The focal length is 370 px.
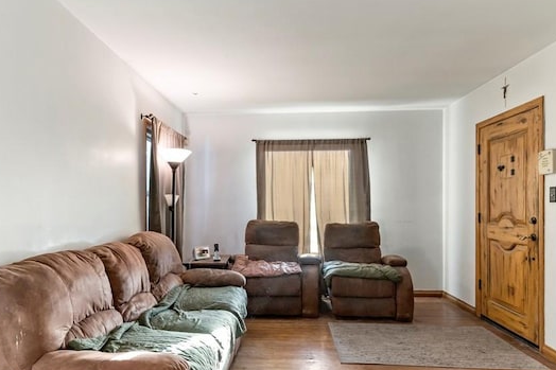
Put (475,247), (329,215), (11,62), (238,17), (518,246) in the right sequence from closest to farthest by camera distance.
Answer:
(11,62) < (238,17) < (518,246) < (475,247) < (329,215)

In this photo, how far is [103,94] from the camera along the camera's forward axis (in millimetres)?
2754

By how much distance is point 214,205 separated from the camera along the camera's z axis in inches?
203

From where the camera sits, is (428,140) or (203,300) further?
(428,140)

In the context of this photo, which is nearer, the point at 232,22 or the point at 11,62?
the point at 11,62

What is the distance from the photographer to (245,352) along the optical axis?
118 inches

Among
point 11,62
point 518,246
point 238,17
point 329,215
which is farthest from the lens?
point 329,215

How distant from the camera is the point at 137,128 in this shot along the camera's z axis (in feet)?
11.3

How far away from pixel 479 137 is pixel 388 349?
253cm

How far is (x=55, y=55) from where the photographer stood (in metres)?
2.15

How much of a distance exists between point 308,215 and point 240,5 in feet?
10.4

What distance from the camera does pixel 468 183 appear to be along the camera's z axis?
449cm

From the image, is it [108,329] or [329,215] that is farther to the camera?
[329,215]

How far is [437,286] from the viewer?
5.03m

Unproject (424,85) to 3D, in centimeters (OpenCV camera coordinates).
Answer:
(154, -105, 408)

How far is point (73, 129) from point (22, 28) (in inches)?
25.6

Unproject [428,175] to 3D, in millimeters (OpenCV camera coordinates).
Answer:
(2002, -121, 5137)

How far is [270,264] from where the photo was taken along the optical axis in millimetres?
4227

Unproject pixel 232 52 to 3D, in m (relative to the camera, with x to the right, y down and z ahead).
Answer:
(-0.36, -1.05, 2.99)

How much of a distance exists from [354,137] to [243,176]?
5.29 feet

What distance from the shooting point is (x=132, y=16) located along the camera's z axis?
7.78ft

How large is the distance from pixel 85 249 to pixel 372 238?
10.9ft

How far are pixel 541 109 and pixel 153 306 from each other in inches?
135
